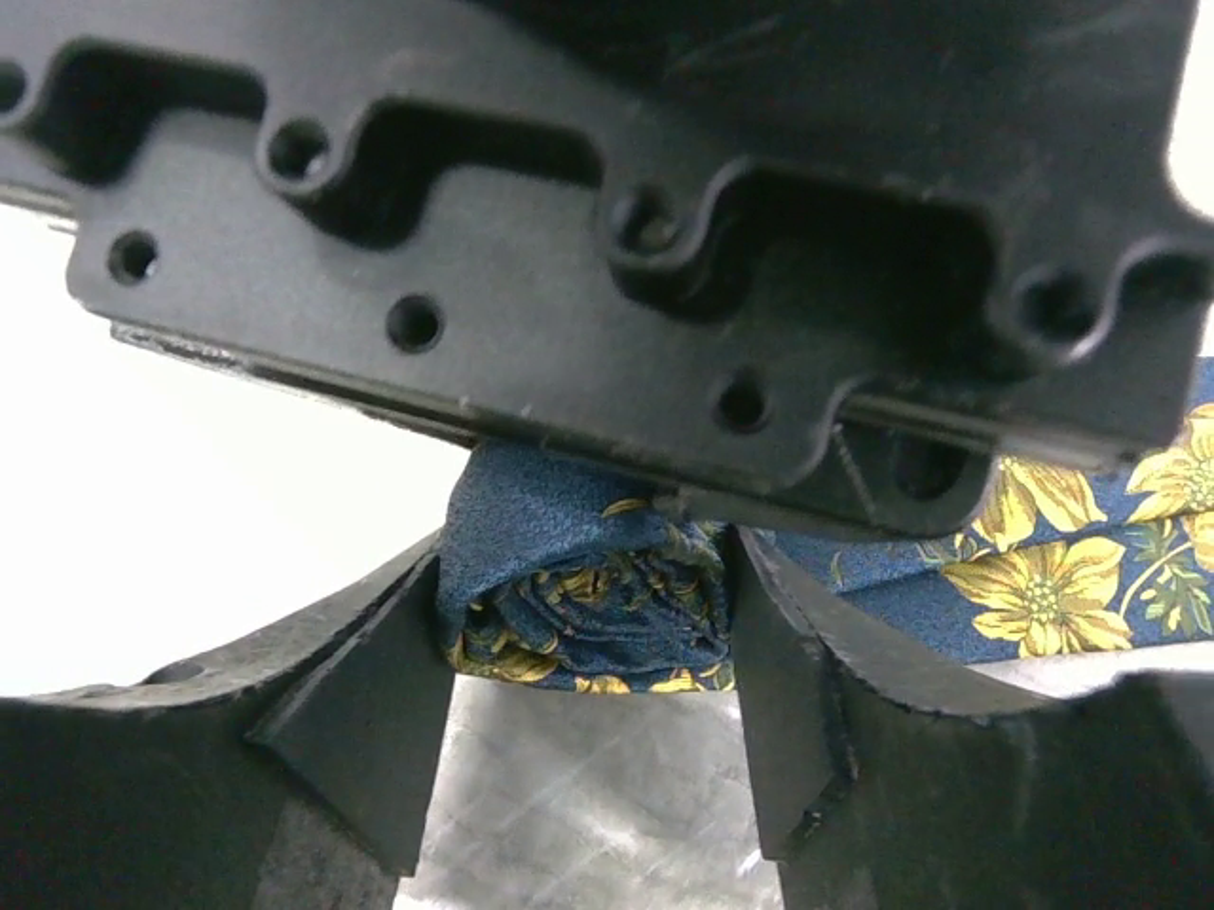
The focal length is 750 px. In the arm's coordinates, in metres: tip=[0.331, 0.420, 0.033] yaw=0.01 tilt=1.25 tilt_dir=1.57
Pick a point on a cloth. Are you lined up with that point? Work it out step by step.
Cloth: at (575, 588)
Where the gripper would land if lowered vertically: (596, 543)
Offset right in the picture ≈ -0.002 m
Offset up in the picture ≈ -0.014 m
Picture right, in the arm's axes = (cos(yaw), sin(yaw)) = (cos(0.01), sin(0.01)) = (1.000, 0.010)
Picture up, in the arm's axes = (-sin(yaw), cos(yaw)) = (-0.010, 1.000)
Move = offset right × picture right + offset up × picture up = -0.002 × (1.000, 0.010) + (-0.014) × (-0.010, 1.000) = (-0.002, -0.014) m
Target = tip + move = (0.331, 0.420) + (-0.002, -0.014) = (0.329, 0.406) m
Distance to move = √((-0.002)² + (-0.014)²) = 0.014 m
Lined up (within 0.02 m)? 0.014 < 0.02, so yes
